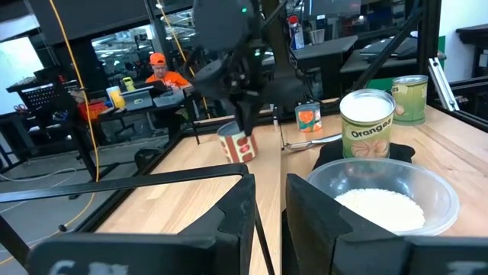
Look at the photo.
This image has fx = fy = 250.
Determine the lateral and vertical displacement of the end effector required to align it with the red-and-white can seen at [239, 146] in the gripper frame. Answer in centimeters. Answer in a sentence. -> It's 2.3 centimetres left and 11.0 centimetres down in the gripper's frame.
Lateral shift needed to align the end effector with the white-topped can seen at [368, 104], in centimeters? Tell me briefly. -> Probably 15.4 centimetres right.
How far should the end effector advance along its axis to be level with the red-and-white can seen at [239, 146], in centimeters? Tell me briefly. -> 32.6 centimetres in the pointing direction.
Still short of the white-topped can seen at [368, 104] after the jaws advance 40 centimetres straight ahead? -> nope
